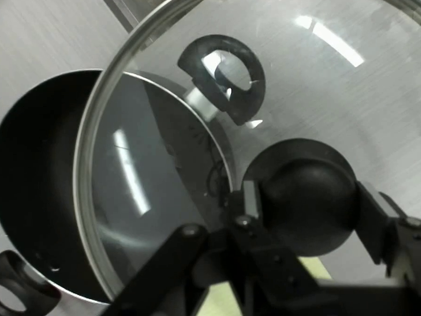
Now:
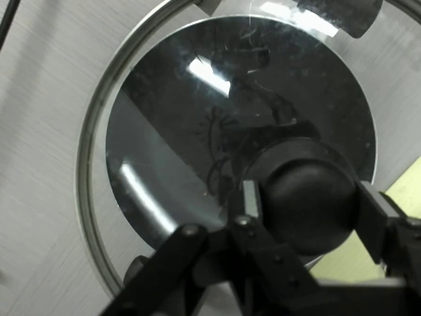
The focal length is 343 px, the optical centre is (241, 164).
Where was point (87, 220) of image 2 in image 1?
moved
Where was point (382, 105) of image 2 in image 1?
hidden
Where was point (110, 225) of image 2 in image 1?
hidden
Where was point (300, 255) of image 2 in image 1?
on the gripper
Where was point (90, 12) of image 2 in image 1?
[31, 9]
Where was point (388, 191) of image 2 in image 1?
hidden
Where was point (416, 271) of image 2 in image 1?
on the gripper
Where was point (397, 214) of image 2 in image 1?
on the gripper
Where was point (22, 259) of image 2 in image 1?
out of view
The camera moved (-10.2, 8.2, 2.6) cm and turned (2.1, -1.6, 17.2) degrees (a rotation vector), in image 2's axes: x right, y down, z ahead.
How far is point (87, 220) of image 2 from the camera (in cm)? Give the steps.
Match in image 1: it moved, so can't triangulate
Estimated depth: about 20.7 cm
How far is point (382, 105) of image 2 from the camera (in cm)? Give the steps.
Match in image 1: hidden, so can't triangulate
Estimated depth: about 39.9 cm
